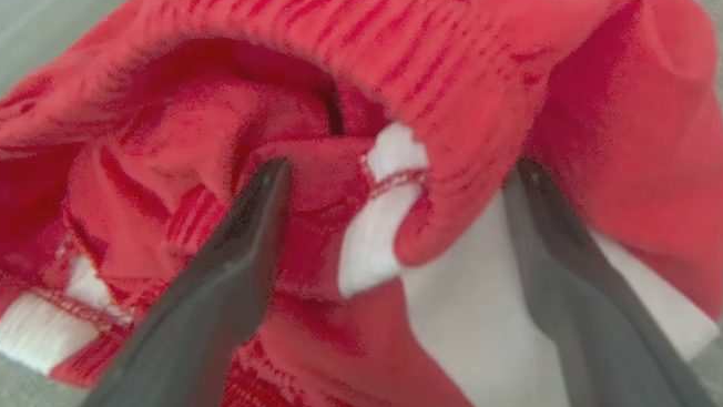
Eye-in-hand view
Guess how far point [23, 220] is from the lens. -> ~13.0 cm
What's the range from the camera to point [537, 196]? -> ~9.2 cm
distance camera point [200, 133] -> ~9.9 cm
